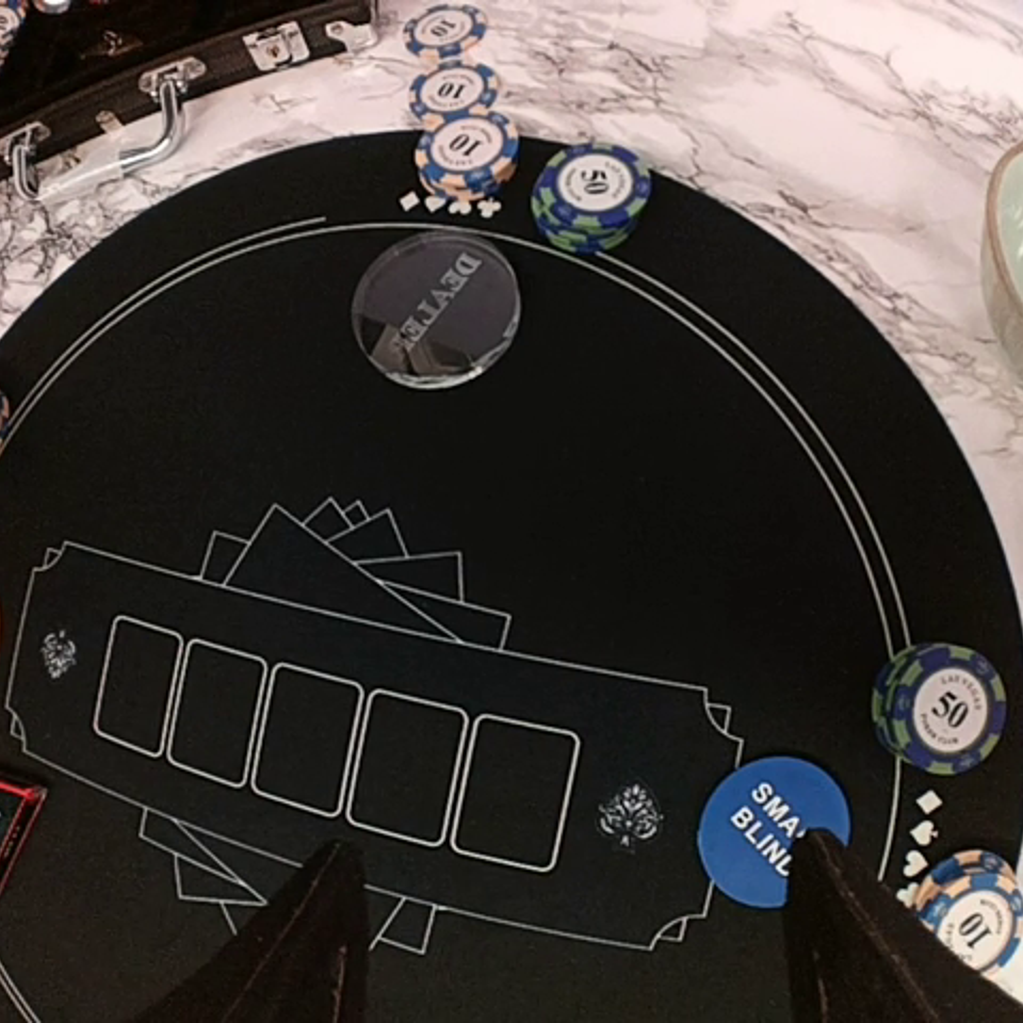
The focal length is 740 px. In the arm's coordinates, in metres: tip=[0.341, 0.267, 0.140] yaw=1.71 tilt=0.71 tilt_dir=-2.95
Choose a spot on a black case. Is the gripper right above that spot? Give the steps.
Black case: at (60, 84)
Where the gripper would land: (592, 780)
Offset right in the image ~ -0.258 m
Offset up in the image ~ 0.302 m
Image right, in the arm's axes = (cos(yaw), sin(yaw)) = (cos(1.71), sin(1.71)) = (-0.139, 0.990)
Image up, in the arm's axes = (-sin(yaw), cos(yaw)) = (-0.990, -0.139)
Move = offset right * image right + offset up * image up = -0.258 * (-0.139, 0.990) + 0.302 * (-0.990, -0.139) = (-0.263, -0.297) m
Goal = tip + move = (0.341, 0.267) + (-0.263, -0.297) = (0.078, -0.030) m
Distance to move = sqrt((-0.263)**2 + (-0.297)**2) = 0.397 m
Lined up (within 0.02 m)? 0.397 >= 0.02, so no
